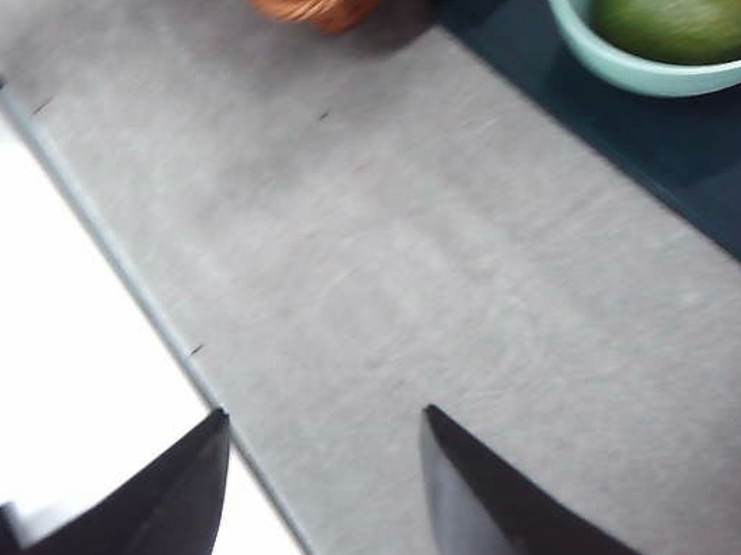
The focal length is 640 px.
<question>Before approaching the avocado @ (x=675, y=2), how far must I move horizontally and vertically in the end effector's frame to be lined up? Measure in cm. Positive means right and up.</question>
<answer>15.6, 8.1</answer>
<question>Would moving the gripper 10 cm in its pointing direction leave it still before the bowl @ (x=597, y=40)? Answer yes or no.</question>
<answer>Yes.</answer>
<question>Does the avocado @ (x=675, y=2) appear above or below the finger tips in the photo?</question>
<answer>Above.</answer>
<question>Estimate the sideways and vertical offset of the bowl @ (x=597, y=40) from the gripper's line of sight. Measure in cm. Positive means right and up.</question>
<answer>12.3, 6.5</answer>
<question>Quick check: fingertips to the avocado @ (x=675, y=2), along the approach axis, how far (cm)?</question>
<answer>20.5</answer>
